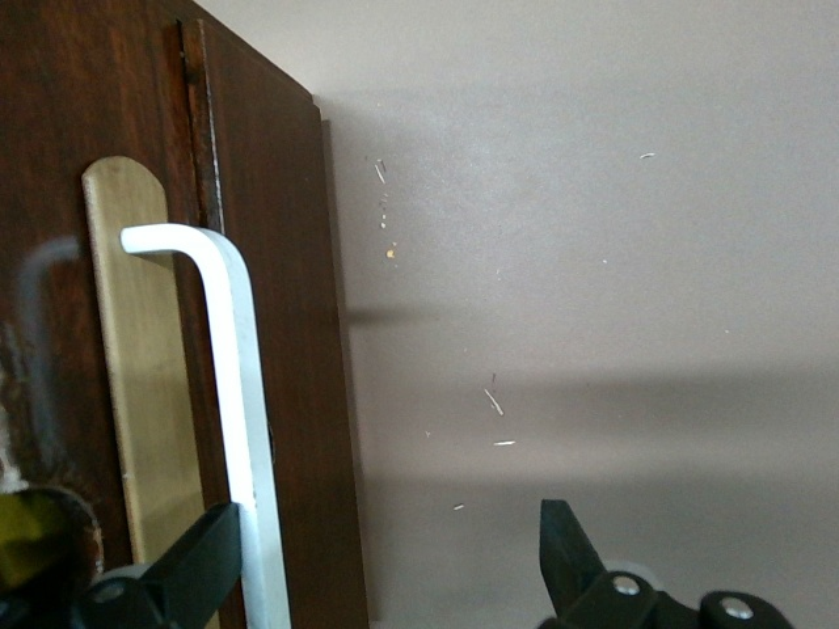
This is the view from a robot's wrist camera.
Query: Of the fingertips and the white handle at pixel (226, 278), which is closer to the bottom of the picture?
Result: The fingertips
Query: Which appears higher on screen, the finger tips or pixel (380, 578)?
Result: The finger tips
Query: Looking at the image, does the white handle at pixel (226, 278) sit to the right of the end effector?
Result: No
